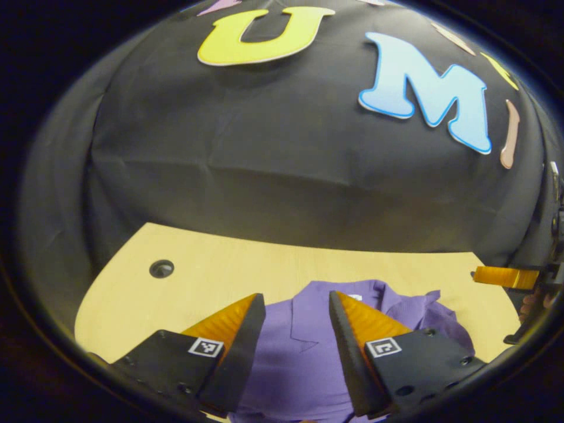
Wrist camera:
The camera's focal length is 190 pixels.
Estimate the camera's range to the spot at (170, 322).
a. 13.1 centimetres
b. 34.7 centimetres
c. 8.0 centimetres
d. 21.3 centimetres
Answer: d
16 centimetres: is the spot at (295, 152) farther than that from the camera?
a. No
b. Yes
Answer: b
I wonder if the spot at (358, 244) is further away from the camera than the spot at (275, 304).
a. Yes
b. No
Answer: a
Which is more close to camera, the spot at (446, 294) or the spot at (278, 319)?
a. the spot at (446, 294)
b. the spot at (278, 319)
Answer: b
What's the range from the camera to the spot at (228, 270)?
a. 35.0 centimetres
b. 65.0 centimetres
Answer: a
